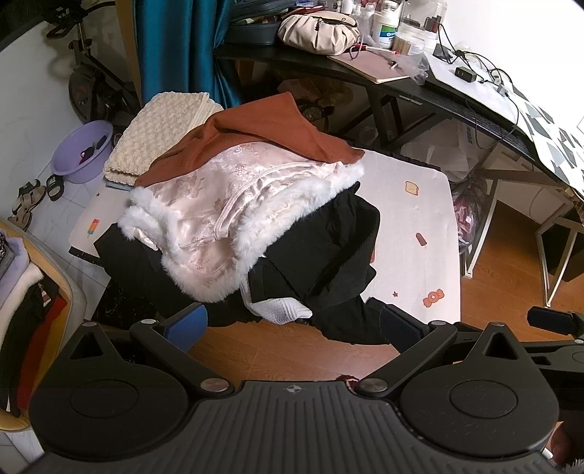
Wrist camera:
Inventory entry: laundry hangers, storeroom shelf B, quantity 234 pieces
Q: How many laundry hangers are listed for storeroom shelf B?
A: The entry lists 234 pieces.
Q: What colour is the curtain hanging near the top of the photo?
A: The curtain is a dark teal blue.
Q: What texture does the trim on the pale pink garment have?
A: Fluffy and fur-like
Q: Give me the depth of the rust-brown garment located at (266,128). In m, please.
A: 0.476 meters.
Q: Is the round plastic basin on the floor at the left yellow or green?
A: Purple
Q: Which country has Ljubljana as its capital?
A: Slovenia
